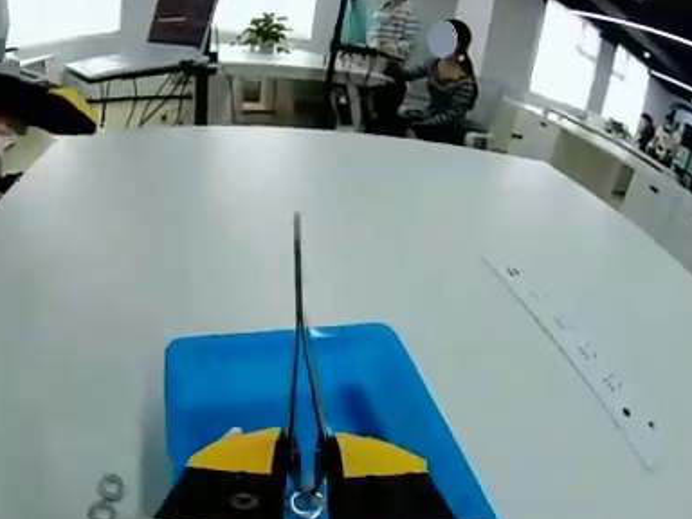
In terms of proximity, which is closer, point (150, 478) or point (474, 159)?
point (150, 478)

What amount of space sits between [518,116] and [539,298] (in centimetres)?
336.7

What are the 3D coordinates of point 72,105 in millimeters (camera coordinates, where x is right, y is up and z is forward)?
(-156, 91, 166)

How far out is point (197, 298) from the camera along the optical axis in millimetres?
270

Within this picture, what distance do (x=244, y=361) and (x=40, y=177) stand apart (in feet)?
1.451

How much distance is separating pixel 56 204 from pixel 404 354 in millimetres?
403

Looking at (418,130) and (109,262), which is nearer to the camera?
(109,262)

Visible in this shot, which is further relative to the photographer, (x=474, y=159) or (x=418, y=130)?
(x=418, y=130)

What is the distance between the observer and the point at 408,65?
7.064 feet

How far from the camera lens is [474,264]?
39.5 cm

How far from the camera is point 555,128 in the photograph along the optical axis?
2557 millimetres

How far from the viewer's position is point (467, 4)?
347.9 cm

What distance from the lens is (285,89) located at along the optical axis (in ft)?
8.533

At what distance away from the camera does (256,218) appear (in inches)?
15.23

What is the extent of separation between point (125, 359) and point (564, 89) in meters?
5.823

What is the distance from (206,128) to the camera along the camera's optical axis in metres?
0.633

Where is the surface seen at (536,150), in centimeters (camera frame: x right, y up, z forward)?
(163.4, 91.7, 286.3)

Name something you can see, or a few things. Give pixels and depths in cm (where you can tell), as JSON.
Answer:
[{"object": "tweezers", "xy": [296, 244]}, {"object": "blue container", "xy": [390, 382], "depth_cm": 19.8}, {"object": "small ring", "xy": [309, 501]}]
